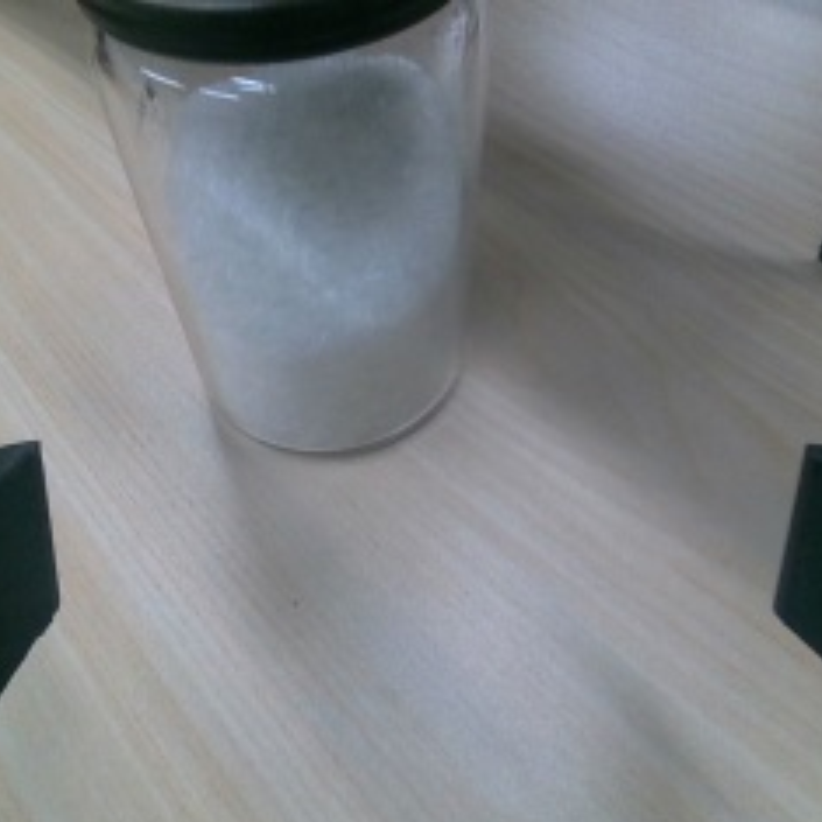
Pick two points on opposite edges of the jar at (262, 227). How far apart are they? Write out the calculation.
Actual size ≈ 5.4 cm
Endpoints: (148, 227), (470, 227)
Apparent size = 470 - 148 = 322 px
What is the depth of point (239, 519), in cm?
14.8
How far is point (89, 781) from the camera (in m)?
0.120
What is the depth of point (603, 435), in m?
0.157
